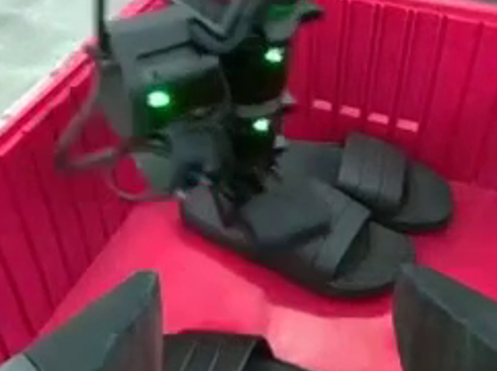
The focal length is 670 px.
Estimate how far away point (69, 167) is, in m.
0.551
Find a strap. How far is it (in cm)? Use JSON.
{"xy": [372, 170], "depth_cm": 66.6}
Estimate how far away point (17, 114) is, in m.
0.506
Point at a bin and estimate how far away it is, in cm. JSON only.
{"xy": [491, 85], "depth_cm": 60.6}
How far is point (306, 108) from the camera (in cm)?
73.7
